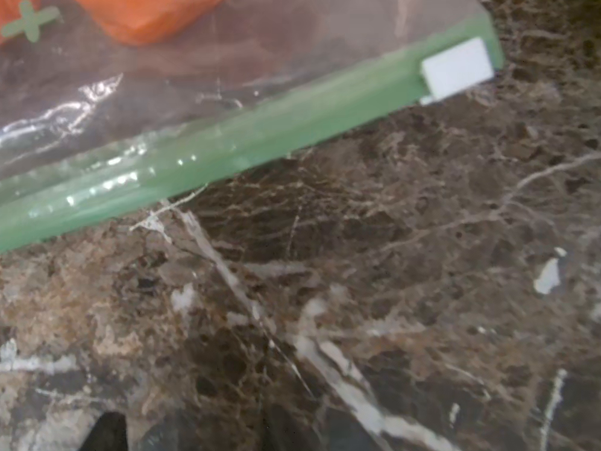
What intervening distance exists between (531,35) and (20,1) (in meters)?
0.165

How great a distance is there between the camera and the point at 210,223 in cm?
13.4

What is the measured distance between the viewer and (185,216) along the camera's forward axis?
13.3 centimetres

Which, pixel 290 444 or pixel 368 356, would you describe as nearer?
pixel 290 444

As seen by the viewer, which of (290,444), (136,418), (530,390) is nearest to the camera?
(290,444)

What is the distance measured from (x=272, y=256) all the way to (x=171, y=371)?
4.8 centimetres

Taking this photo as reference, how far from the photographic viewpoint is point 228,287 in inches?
5.22

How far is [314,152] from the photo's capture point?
14.3 centimetres

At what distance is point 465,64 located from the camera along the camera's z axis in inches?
4.14

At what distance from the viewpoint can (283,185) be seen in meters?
0.140

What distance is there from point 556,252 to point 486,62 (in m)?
0.071

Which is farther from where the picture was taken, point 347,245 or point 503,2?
point 503,2

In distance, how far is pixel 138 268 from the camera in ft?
0.421

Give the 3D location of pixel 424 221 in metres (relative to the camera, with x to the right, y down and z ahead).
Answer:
(0.037, -0.002, 0.146)

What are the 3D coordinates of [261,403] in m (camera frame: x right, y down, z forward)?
(-0.013, 0.051, 0.130)

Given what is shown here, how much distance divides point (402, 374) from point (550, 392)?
4.2 centimetres

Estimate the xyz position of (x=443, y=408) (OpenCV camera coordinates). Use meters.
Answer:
(0.040, 0.051, 0.140)

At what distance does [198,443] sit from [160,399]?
1.7 cm

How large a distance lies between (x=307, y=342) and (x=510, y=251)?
2.72 inches

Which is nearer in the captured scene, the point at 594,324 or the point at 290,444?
the point at 290,444

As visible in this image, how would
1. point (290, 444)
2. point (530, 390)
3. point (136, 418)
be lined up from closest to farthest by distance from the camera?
point (290, 444) → point (136, 418) → point (530, 390)

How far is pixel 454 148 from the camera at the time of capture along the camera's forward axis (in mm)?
151

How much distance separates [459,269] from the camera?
0.479 feet
